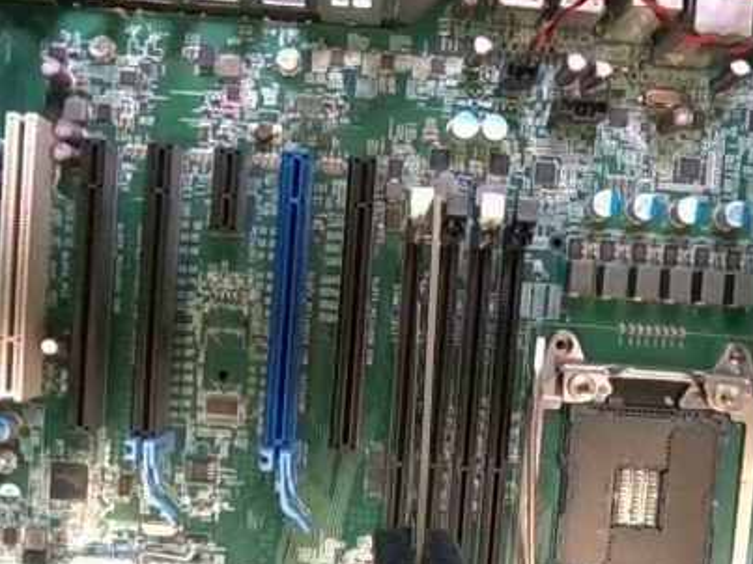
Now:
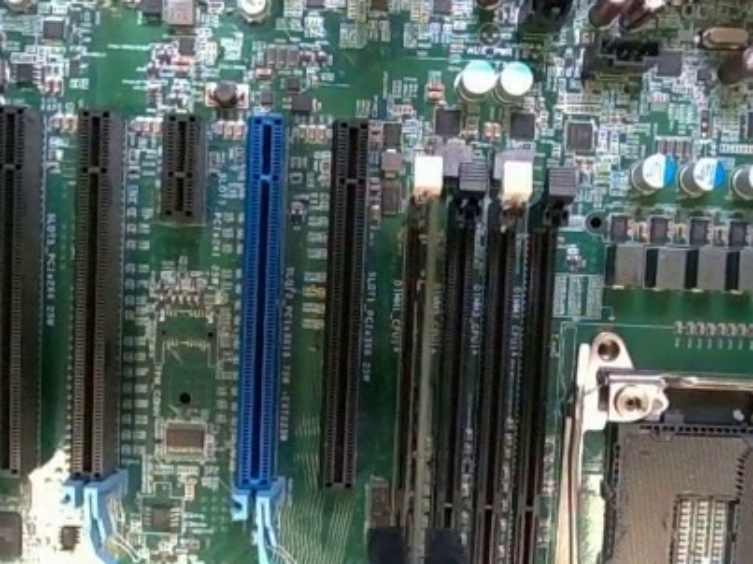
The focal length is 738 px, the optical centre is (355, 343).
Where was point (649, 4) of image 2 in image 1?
[600, 72]
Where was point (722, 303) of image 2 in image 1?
[657, 310]
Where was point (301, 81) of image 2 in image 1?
[324, 123]
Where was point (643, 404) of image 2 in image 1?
[591, 389]
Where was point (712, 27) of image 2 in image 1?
[652, 89]
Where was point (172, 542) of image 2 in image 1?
[209, 491]
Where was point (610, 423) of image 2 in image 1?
[564, 403]
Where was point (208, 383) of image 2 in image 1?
[242, 363]
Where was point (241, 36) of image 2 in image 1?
[277, 86]
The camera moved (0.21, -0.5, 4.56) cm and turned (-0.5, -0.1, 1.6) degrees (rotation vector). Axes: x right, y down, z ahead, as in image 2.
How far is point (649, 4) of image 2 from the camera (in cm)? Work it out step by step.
Match in image 1: (600, 72)
Lens distortion: small
Corrected for the turn = (600, 72) rotated by (0.5, 0.1, -1.6) degrees = (594, 58)
Parallax in x = 594 - 649 = -55 px
Pixels from centre = 594 - 355 = 239 px
Depth = (focal length * move right - pixels from centre * move ahead) / parallax = (738 * 0.21 - 239 * 4.56) / (-55) = (154.98 - 1089.84) / (-55) = -934.86 / (-55) = 17.0 cm
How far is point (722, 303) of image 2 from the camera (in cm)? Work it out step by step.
Match in image 1: (657, 310)
Lens distortion: small
Corrected for the turn = (657, 310) rotated by (0.5, 0.1, -1.6) degrees = (658, 295)
Parallax in x = 658 - 722 = -64 px
Pixels from centre = 658 - 355 = 303 px
Depth = (focal length * move right - pixels from centre * move ahead) / parallax = (738 * 0.21 - 303 * 4.56) / (-64) = (154.98 - 1381.68) / (-64) = -1226.7 / (-64) = 19.2 cm
